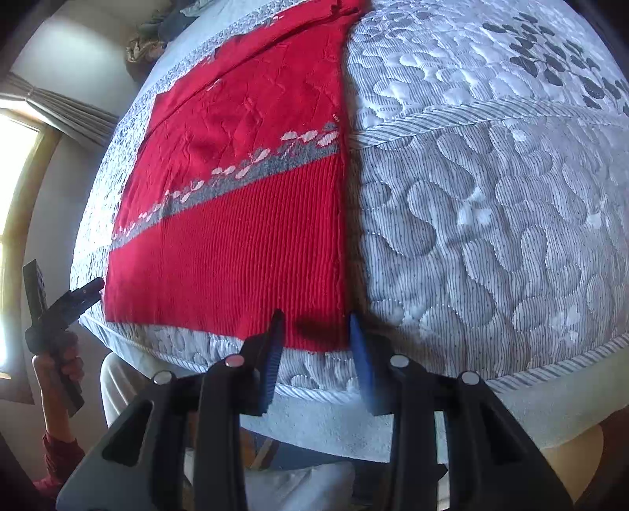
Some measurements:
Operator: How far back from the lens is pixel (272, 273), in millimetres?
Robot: It's about 141 millimetres away.
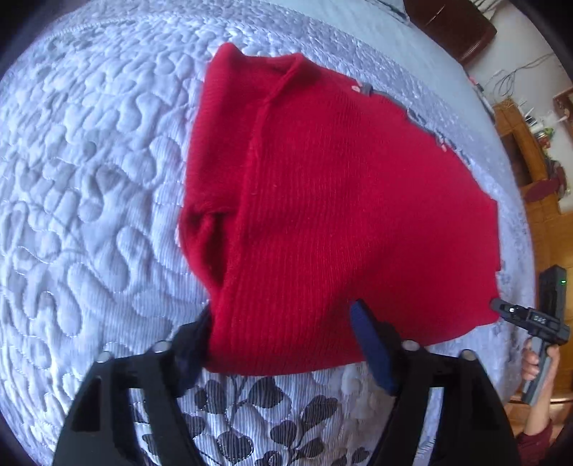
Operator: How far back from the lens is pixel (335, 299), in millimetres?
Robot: It's about 118 millimetres away.
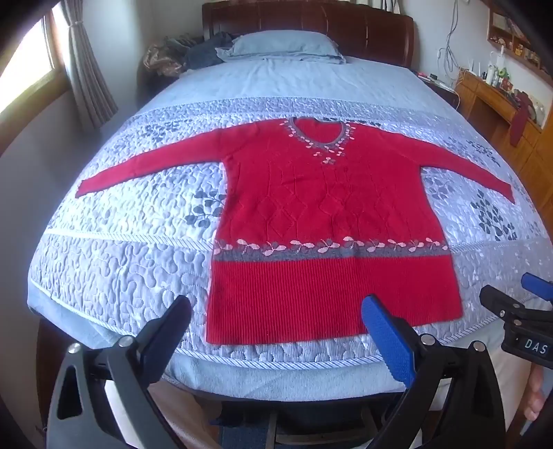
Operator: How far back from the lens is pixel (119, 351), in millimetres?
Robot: It's about 57 millimetres away.
